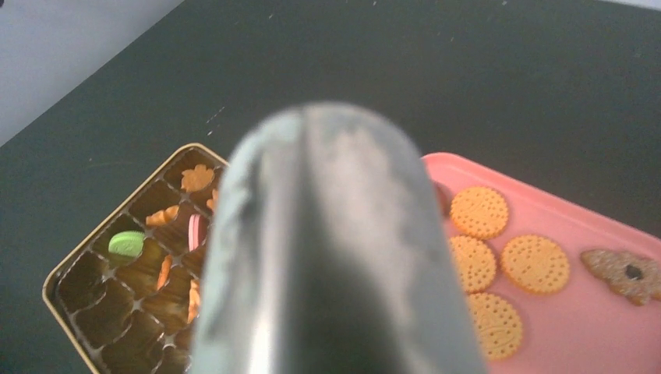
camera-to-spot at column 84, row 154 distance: 43.2 centimetres.
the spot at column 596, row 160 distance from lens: 30.3 centimetres.
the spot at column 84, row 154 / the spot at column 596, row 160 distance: 57.3 centimetres.
